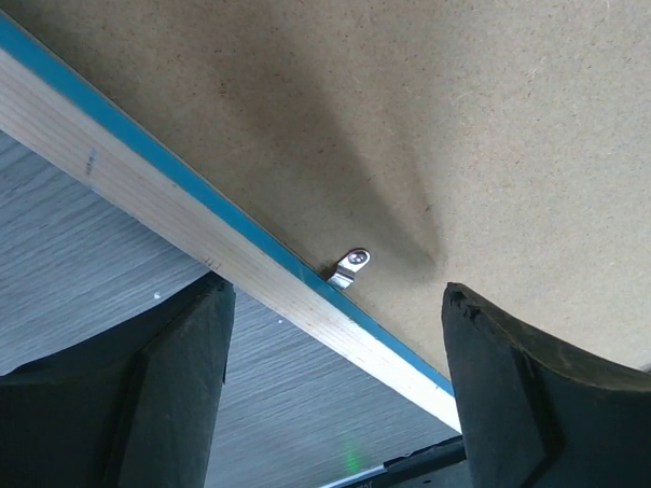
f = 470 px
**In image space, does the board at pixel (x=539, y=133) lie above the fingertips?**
yes

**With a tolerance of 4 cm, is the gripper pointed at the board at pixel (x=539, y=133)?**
no

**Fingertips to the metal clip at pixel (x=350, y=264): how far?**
about 1.1 cm

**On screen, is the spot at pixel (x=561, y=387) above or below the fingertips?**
below

